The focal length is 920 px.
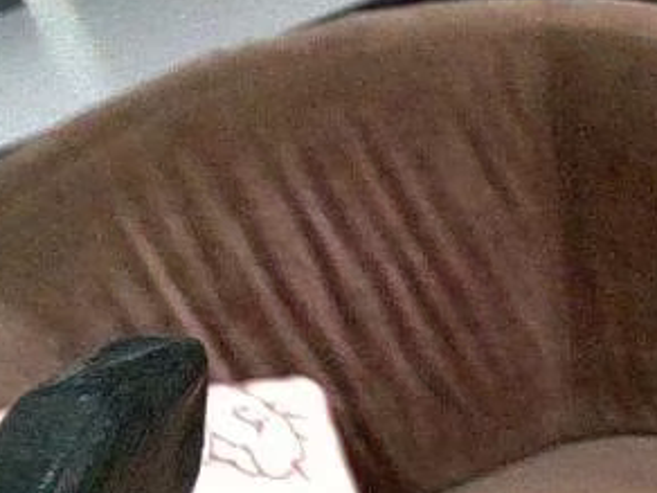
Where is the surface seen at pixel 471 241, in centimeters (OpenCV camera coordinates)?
(11.2, -0.3, 71.8)

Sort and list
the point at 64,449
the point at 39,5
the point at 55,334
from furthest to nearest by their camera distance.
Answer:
the point at 39,5
the point at 55,334
the point at 64,449

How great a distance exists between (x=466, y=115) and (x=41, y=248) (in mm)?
332

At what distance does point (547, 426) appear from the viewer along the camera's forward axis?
0.76 m

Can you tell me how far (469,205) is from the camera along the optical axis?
2.352 feet

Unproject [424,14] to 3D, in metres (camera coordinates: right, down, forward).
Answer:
(0.080, -0.191, 0.768)

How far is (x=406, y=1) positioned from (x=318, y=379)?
1.222 feet

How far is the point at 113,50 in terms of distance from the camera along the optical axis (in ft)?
3.16

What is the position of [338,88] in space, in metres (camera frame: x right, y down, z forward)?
(0.009, -0.123, 0.732)

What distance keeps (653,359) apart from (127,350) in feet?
2.21

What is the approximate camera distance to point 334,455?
0.59 meters

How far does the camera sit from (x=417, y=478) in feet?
2.45

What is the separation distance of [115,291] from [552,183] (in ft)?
1.11

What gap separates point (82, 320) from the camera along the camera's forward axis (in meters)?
0.67

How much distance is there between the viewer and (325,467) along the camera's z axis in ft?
1.86

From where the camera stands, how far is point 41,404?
0.08 m

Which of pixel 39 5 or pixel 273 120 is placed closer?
pixel 273 120

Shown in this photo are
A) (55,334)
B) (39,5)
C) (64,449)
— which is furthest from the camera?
(39,5)

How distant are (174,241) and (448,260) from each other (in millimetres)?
210

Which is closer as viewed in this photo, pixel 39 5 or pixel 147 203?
pixel 147 203

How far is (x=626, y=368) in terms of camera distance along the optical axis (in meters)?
0.72

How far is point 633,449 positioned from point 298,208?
34.0cm

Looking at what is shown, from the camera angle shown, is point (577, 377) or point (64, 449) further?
point (577, 377)
